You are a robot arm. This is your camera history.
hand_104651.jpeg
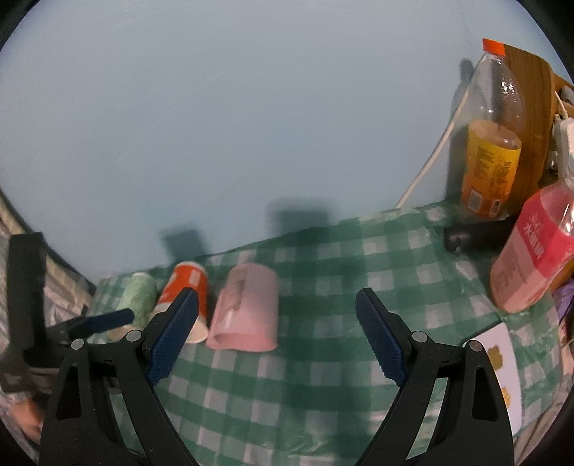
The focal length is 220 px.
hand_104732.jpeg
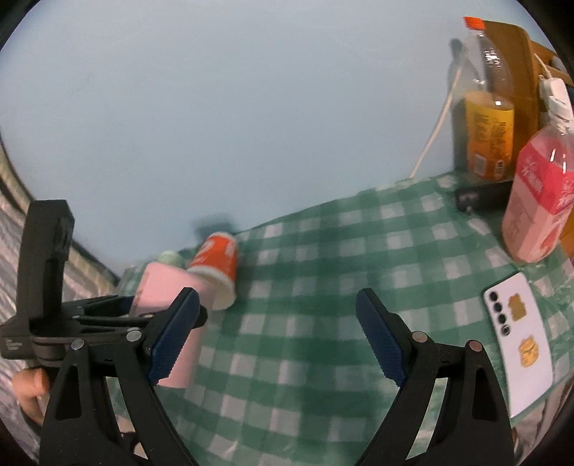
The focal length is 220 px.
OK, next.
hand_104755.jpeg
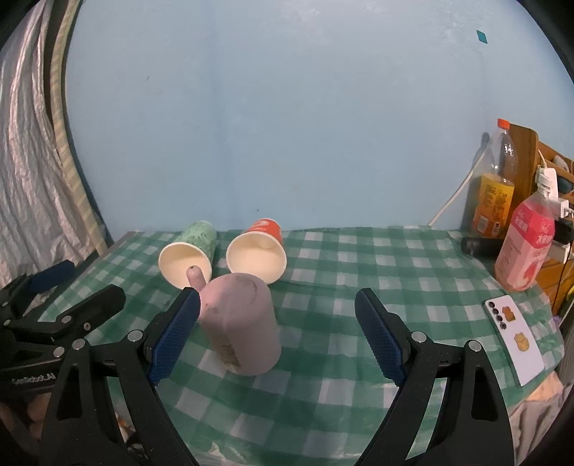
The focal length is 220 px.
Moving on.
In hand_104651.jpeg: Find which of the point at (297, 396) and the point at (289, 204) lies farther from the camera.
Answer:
point at (289, 204)
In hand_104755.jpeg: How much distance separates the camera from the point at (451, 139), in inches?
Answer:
12.4
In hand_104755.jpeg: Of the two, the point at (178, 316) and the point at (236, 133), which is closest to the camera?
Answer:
point at (178, 316)
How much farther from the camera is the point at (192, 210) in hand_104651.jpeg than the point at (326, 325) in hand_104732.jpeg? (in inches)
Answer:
3.9
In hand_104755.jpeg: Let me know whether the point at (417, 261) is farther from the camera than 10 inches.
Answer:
Yes
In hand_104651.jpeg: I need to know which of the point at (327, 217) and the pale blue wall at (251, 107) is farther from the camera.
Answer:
point at (327, 217)
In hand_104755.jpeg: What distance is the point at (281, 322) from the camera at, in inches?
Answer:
10.6
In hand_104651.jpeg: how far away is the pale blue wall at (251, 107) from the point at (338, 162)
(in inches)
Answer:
5.2
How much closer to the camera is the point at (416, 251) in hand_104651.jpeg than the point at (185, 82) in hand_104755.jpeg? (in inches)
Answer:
3.2
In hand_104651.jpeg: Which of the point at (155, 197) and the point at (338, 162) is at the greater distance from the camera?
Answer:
point at (155, 197)
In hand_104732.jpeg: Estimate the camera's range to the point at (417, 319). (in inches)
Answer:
7.6
